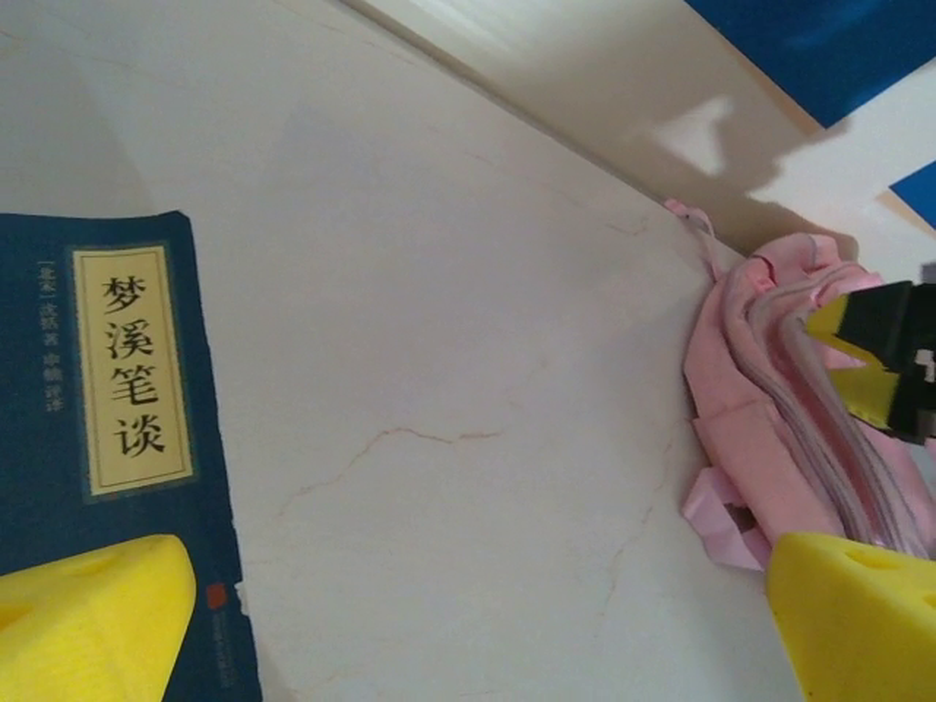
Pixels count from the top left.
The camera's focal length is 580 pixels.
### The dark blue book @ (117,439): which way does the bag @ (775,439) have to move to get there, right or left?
Left

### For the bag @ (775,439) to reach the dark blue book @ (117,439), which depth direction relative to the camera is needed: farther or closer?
Closer

